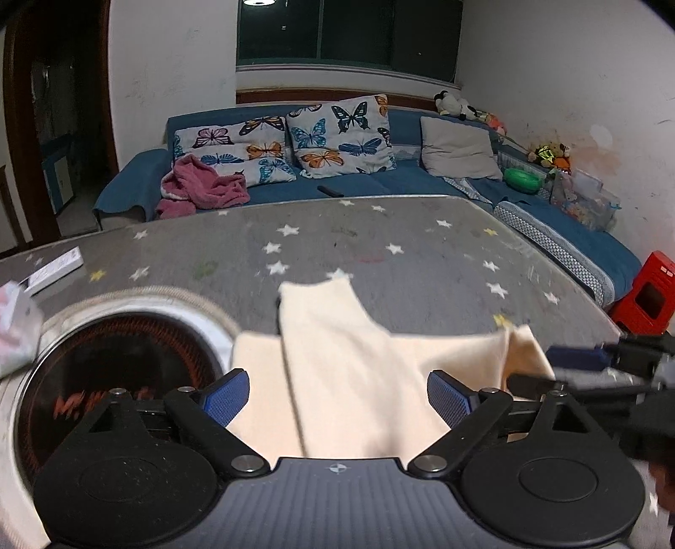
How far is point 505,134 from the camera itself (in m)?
2.033

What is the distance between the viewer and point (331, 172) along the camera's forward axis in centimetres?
159.3

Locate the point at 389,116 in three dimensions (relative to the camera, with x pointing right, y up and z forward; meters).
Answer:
(0.311, 1.133, 1.722)

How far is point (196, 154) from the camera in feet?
4.449

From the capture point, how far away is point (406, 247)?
1.364ft

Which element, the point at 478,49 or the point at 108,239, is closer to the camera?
the point at 108,239

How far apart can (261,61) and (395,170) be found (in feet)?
4.619

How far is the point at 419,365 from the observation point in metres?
0.244

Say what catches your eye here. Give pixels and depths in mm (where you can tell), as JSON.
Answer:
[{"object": "blue sofa", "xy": [379, 177], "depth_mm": 1645}, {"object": "cream garment", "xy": [346, 380], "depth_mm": 233}, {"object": "round induction hob", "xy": [122, 371], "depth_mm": 230}, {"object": "grey star-patterned table", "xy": [379, 245], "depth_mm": 413}, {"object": "red stool", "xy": [649, 291]}]

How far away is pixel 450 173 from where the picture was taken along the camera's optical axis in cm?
180.4

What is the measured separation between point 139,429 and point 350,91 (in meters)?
2.431

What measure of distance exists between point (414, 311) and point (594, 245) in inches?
62.73

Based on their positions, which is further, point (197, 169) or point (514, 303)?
point (197, 169)

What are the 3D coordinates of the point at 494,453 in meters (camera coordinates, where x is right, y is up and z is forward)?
(0.036, -0.036, 0.059)

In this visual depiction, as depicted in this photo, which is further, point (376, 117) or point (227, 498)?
point (376, 117)

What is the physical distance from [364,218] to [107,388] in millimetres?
410

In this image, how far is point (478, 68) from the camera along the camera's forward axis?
206.4 cm

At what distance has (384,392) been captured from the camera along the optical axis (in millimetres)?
222
